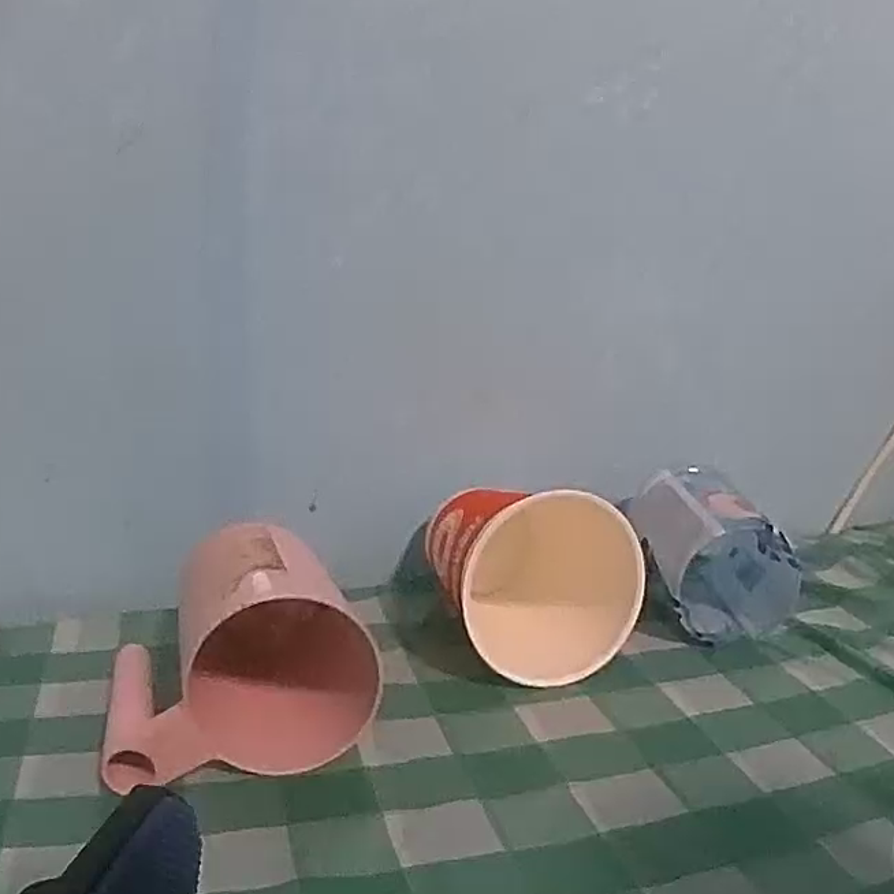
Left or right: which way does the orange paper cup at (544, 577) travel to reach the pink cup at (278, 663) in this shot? left
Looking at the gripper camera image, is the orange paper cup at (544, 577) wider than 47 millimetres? yes
